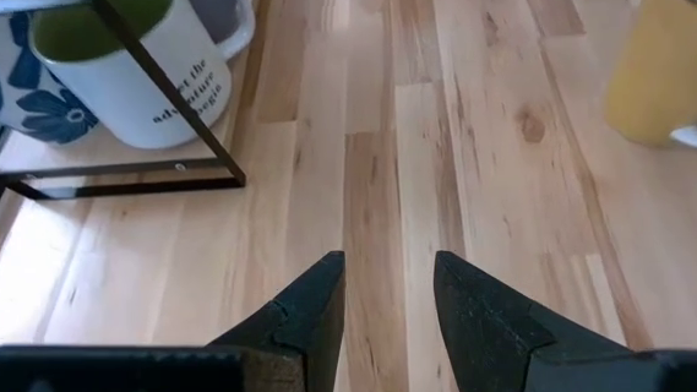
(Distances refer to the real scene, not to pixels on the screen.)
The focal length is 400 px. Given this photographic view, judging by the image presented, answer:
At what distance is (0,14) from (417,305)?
27.0 centimetres

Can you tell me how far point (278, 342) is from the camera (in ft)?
0.198

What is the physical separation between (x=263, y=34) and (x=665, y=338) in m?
0.425

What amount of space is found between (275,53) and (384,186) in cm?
19.5

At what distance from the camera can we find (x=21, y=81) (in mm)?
259

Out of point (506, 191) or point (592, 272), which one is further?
point (506, 191)

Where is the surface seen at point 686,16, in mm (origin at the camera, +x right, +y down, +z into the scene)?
(183, -97, 209)

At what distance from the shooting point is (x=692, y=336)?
22.8 cm

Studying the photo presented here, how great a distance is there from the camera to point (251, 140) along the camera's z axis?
1.165 feet

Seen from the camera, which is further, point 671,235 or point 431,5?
point 431,5

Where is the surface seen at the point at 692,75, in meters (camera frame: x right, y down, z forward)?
(0.203, -0.071, 0.227)

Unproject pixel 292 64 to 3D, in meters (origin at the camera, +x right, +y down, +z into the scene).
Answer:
(-0.055, -0.130, 0.394)

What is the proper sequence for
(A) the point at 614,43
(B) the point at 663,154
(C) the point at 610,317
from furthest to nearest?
(A) the point at 614,43, (B) the point at 663,154, (C) the point at 610,317

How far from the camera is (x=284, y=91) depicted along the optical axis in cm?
37.7

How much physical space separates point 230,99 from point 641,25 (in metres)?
0.289

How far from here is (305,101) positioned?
1.205 feet

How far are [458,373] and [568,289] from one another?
204mm

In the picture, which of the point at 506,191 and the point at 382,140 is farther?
the point at 382,140

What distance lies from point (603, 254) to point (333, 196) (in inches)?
7.65

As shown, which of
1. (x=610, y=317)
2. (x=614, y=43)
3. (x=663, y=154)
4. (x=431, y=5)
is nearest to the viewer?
(x=610, y=317)

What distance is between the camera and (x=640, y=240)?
0.260 m

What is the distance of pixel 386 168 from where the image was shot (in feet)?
1.047

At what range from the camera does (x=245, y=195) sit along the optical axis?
12.90 inches
